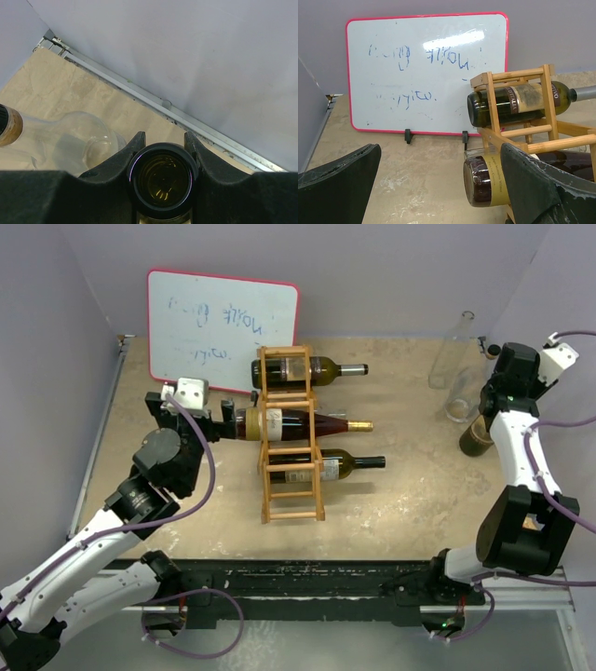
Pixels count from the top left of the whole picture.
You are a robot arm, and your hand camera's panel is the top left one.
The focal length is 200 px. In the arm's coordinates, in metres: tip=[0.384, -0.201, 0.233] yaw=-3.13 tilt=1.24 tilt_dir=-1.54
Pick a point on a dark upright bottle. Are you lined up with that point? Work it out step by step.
Dark upright bottle: pixel (162, 179)
Spot straight below the gripper: (176, 165)
Offset right in the picture: about 0.004 m
Offset up in the picture: about -0.033 m
Picture right, in the arm's axes = (cos(yaw), sin(yaw)) = (cos(-3.13), sin(-3.13)) = (-1.000, -0.012)
Picture up, in the arm's axes = (-sin(yaw), cos(yaw)) = (0.012, -1.000)
Move = offset right * picture right + offset up * picture up = 0.004 * (-1.000, -0.012) + (-0.033) * (0.012, -1.000) = (-0.004, 0.033) m
Target = tip + move = (0.384, -0.201) + (-0.004, 0.033) = (0.380, -0.168) m
Length of the move = sqrt((-0.004)^2 + 0.033^2) = 0.033 m
Lined up (within 0.02 m)? 0.033 >= 0.02, so no
